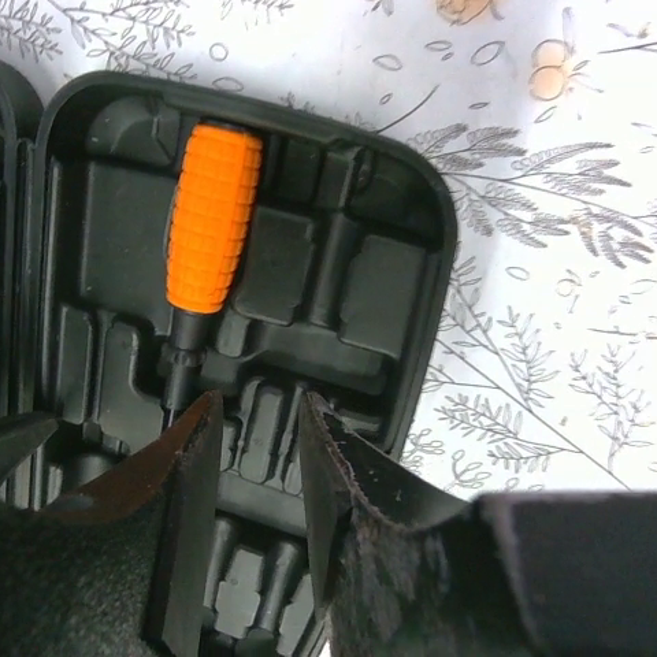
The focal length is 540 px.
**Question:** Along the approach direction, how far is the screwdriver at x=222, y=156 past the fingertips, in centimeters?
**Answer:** Approx. 6.4 centimeters

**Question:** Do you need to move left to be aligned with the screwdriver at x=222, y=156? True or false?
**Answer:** True

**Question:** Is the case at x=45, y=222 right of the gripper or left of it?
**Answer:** Left

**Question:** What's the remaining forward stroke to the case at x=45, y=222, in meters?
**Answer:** Approx. 0.076 meters

